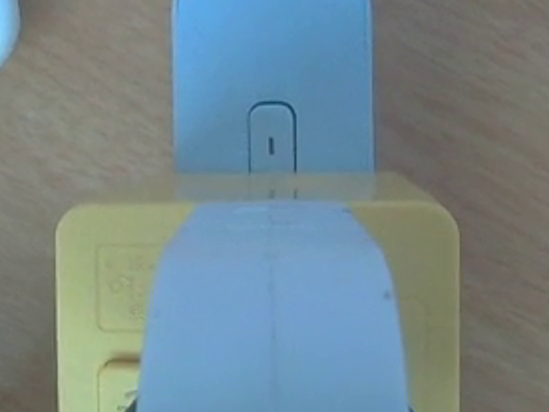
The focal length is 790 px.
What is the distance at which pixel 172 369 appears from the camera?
71 mm

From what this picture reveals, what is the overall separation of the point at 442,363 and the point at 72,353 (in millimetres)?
53

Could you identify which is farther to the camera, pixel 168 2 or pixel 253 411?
pixel 168 2

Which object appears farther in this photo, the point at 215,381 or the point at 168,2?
the point at 168,2

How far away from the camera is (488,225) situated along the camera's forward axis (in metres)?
0.197

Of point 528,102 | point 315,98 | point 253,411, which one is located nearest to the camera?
point 253,411

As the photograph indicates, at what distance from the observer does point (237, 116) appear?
6.63 inches

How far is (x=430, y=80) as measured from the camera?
194 millimetres

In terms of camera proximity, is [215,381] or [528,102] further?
[528,102]

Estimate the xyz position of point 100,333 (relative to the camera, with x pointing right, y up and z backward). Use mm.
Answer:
(-25, -18, -115)

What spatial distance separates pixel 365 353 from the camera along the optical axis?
0.235ft

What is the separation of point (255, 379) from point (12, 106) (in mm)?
150

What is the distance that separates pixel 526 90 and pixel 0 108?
0.133m

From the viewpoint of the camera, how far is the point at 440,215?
0.374ft

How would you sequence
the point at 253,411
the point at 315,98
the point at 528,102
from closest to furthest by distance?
the point at 253,411 → the point at 315,98 → the point at 528,102

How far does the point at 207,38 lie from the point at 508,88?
77 millimetres

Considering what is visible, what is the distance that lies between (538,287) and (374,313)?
0.445ft

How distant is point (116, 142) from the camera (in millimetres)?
199

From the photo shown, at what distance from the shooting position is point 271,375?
0.231 feet

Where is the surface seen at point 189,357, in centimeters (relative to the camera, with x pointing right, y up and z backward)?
(-0.8, -1.3, -7.1)

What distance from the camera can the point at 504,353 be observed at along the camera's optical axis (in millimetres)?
200

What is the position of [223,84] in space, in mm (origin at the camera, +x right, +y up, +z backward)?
(-11, 26, -168)
